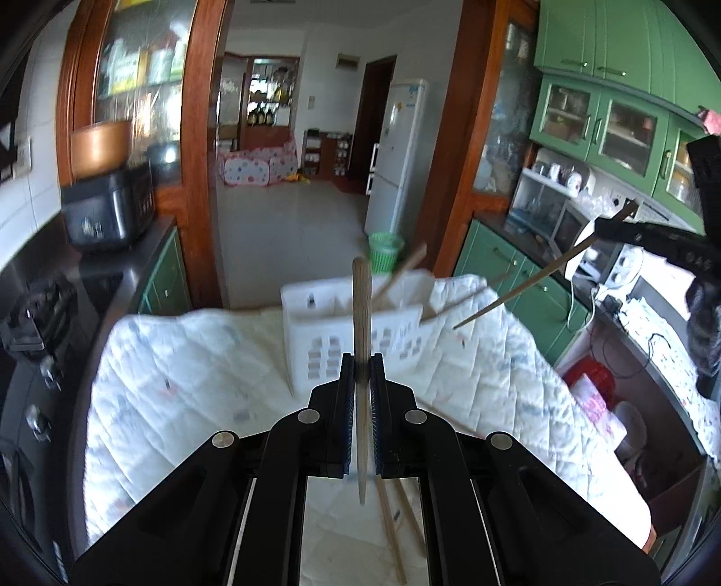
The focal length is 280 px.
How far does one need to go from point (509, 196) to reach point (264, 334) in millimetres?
1515

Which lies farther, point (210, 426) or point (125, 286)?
point (125, 286)

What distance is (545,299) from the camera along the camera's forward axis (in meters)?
0.96

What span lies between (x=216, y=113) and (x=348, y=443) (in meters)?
1.19

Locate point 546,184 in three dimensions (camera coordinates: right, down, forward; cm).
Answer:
(91.2, -53.4, 108.9)

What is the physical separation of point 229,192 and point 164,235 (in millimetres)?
2918

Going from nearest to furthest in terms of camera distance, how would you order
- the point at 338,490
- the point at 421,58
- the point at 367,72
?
the point at 338,490
the point at 421,58
the point at 367,72

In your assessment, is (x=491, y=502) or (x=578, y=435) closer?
(x=491, y=502)

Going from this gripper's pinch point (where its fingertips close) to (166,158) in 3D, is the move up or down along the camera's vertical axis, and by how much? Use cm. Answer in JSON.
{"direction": "up", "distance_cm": 50.2}

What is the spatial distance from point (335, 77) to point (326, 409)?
4.58 meters

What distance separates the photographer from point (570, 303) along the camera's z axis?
0.85 metres

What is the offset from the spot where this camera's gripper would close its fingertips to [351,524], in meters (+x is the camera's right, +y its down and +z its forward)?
(-0.013, 0.210, 0.085)

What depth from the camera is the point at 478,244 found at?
1.31m

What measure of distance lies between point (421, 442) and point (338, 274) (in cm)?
197.6

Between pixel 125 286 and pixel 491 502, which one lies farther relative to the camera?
pixel 125 286

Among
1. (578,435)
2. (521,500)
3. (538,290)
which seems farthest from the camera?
(538,290)

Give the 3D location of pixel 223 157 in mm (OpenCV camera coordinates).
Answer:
(-2050, -1971, 3367)

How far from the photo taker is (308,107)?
3473 mm

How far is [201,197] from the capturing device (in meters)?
0.82

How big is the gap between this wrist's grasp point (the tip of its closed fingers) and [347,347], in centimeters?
17.0

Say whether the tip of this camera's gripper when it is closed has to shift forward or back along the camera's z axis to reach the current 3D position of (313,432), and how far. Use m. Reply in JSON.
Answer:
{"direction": "back", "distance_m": 0.059}

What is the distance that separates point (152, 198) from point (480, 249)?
141.0cm

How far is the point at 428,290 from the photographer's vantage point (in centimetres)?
36.3

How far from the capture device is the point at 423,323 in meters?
0.34

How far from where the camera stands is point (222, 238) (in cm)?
218.9

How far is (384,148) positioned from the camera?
202.7 cm

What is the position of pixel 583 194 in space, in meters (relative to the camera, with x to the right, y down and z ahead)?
(0.924, -0.405, 0.842)
